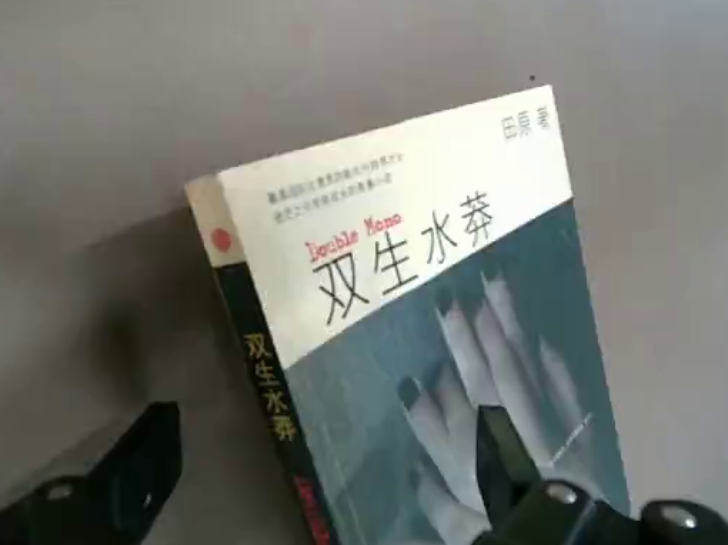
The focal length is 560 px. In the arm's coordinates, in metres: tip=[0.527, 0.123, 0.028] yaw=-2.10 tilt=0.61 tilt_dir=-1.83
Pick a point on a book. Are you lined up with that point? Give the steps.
Book: at (397, 264)
Where the gripper would land if it went straight down: (331, 417)
Gap right in the image ≈ 0.023 m
Gap up in the image ≈ 0.042 m
Image right, in the arm's axes = (cos(yaw), sin(yaw)) = (cos(-2.10), sin(-2.10)) = (-0.505, -0.863)
Image up, in the arm's axes = (-sin(yaw), cos(yaw)) = (0.863, -0.505)
Move = gap right * image right + gap up * image up = 0.023 * (-0.505, -0.863) + 0.042 * (0.863, -0.505) = (0.025, -0.041) m
Target = tip + move = (0.527, 0.123) + (0.025, -0.041) = (0.552, 0.082) m
Distance to move = sqrt(0.025^2 + (-0.041)^2) = 0.048 m
Lined up (within 0.02 m)? 0.048 >= 0.02, so no
